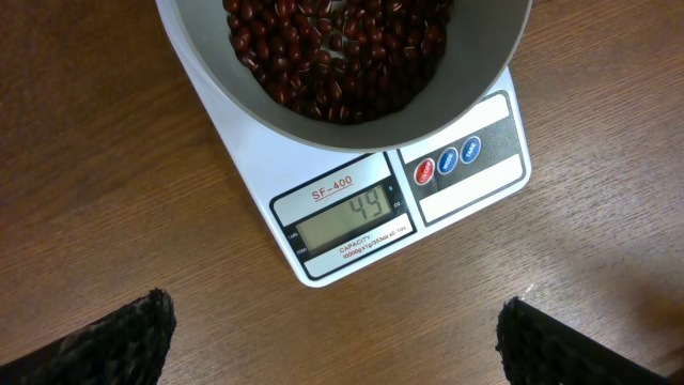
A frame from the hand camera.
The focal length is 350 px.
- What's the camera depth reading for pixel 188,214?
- It's 20.0 cm away.
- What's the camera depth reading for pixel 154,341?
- It's 8.7 cm away.
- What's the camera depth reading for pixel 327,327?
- It's 22.5 cm away.
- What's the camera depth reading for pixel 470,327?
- It's 23.9 cm away.
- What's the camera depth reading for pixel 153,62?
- It's 18.4 cm away.
